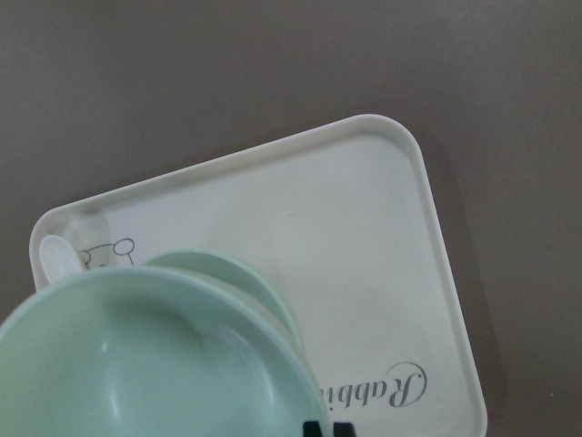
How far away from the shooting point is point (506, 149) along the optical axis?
25.2 centimetres

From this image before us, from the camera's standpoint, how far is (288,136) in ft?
0.950

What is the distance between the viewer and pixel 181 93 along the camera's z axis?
0.312 meters

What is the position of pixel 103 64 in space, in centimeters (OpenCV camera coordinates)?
(-14.9, -12.0, 33.1)

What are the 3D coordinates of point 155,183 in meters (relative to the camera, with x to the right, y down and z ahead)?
(-0.101, -0.025, 0.313)

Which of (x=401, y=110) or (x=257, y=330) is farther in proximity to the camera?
(x=401, y=110)

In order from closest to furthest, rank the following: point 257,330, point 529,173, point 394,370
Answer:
point 257,330
point 529,173
point 394,370

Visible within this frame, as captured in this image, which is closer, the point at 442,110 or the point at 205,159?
the point at 442,110

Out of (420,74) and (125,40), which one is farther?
(125,40)

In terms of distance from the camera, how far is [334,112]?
280mm

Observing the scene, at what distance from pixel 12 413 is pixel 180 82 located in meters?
0.230

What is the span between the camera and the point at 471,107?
10.13 inches

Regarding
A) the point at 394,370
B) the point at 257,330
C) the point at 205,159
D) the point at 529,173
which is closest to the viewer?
the point at 257,330

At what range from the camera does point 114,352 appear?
20.0 centimetres

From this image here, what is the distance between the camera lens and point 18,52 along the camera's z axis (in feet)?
1.163

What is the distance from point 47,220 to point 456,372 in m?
0.319

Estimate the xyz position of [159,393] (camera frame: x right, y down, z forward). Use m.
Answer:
(-0.063, 0.084, 0.200)

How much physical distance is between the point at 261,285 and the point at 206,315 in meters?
0.084

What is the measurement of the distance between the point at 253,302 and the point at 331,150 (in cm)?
11.9

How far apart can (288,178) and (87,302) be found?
147mm

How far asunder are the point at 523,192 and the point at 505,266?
0.045 m

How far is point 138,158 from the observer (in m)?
0.322

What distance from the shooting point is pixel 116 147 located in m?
0.328
